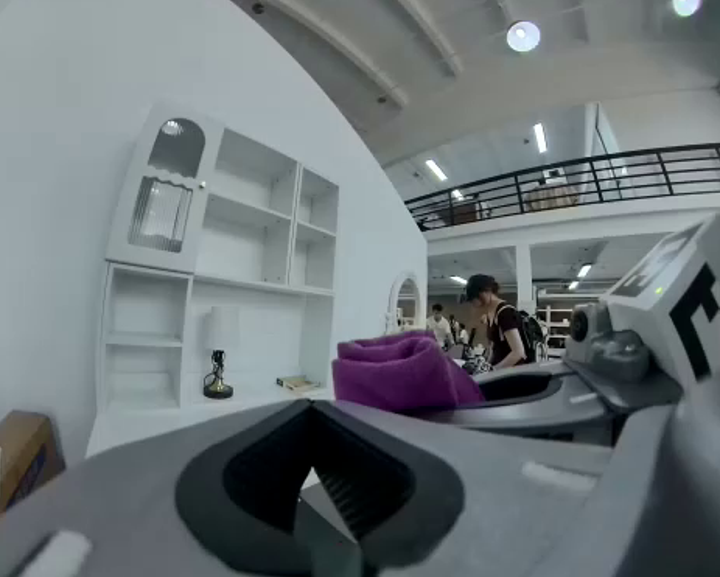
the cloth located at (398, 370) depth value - 12.1 centimetres.
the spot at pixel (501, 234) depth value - 385.2 centimetres.
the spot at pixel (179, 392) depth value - 64.0 centimetres.
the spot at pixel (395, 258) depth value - 218.3 centimetres.
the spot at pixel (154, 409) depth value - 55.8 centimetres.
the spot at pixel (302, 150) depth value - 136.0 centimetres.
